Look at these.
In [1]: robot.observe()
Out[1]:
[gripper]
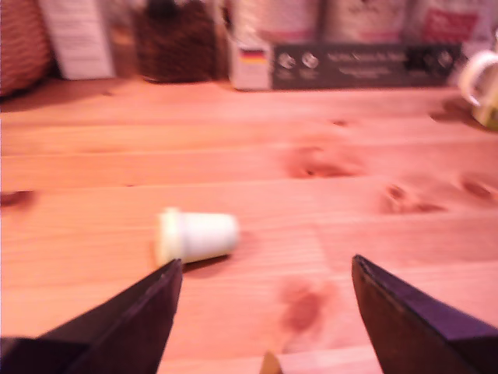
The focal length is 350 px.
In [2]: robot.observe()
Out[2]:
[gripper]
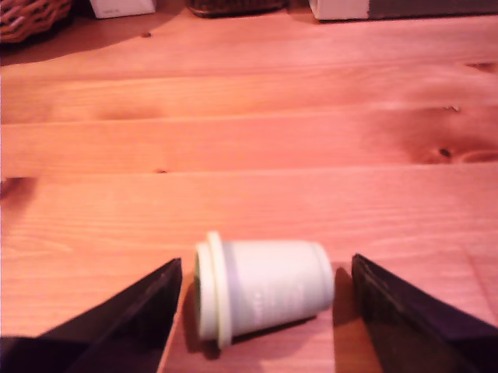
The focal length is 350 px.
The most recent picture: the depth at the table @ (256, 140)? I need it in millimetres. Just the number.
199

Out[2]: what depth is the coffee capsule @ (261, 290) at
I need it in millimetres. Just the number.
108

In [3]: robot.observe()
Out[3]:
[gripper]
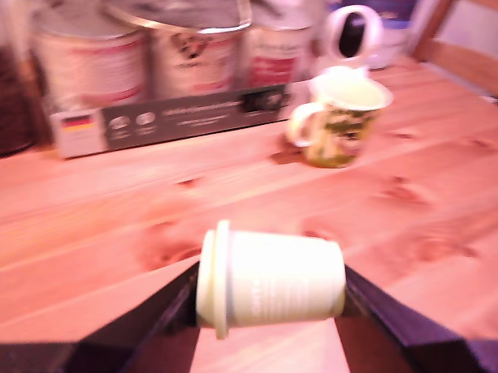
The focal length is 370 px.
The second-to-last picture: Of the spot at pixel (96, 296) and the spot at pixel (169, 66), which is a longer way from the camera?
spot at pixel (169, 66)

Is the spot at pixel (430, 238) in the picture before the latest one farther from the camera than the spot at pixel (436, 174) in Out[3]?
No

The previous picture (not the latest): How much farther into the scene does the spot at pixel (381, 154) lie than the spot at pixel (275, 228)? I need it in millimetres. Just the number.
27

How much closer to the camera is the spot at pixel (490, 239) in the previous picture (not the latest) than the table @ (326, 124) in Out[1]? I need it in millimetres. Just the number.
215

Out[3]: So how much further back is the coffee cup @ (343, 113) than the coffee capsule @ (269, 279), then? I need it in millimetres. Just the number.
268

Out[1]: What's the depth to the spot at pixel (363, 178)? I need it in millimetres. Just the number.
291

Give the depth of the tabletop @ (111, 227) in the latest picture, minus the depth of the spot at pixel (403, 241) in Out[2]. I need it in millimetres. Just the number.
182

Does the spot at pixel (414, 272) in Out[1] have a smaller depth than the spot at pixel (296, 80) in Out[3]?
Yes

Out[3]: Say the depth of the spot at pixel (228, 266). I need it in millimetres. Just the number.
103

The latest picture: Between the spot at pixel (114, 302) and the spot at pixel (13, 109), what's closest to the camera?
spot at pixel (114, 302)

